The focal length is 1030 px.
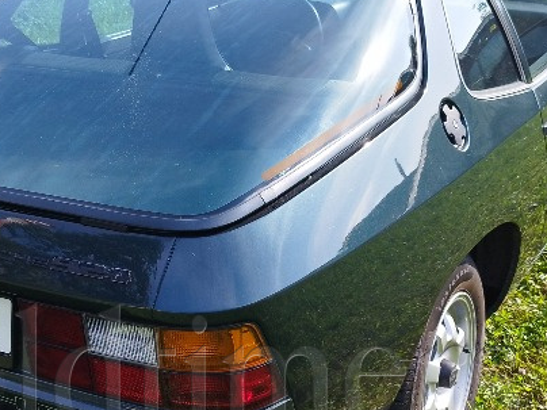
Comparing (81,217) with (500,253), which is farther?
(500,253)

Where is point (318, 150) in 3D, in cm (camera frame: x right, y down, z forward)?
(9, -11, 219)

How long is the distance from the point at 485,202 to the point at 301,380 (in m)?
0.91

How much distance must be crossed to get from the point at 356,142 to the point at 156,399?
28.6 inches

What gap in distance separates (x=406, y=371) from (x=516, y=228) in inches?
31.8

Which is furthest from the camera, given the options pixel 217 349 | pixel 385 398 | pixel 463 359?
pixel 463 359

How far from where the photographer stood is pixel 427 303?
8.05ft

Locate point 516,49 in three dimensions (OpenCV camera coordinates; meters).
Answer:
(0.72, -0.46, 3.14)

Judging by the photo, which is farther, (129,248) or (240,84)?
(240,84)

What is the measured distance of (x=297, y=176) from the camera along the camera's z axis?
6.86 feet

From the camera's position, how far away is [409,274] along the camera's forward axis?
236cm

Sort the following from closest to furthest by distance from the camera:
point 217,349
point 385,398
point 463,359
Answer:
point 217,349, point 385,398, point 463,359

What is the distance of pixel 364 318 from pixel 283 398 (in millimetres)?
298

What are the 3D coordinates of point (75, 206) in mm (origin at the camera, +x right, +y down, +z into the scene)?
(-386, 3, 1979)

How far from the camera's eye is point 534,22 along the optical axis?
3.49 m

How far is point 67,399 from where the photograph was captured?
2.00 meters

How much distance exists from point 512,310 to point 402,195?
1.56 m

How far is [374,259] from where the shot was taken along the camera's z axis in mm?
2212

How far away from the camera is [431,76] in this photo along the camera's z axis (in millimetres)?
2594

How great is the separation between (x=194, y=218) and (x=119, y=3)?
4.15 ft

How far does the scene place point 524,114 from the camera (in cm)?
298

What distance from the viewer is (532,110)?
10.00 ft

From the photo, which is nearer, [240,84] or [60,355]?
[60,355]
